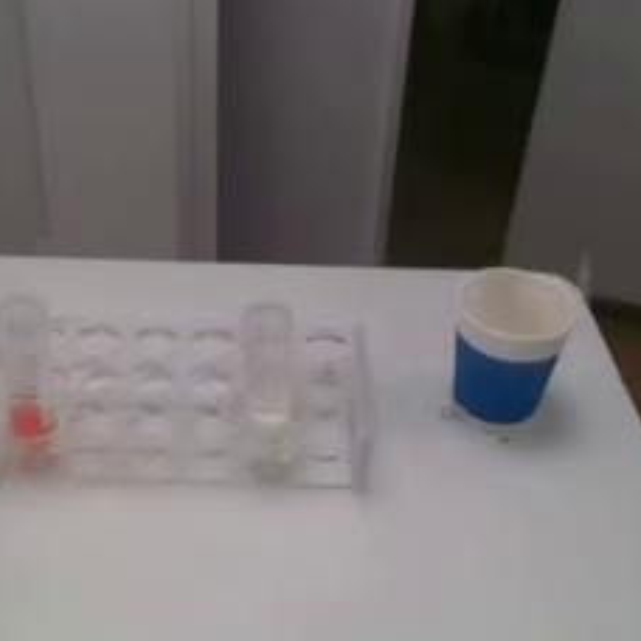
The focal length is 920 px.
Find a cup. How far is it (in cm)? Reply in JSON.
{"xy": [521, 307], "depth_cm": 60.7}
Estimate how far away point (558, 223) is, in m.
1.764
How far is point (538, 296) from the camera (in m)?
0.607
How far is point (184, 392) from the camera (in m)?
0.588
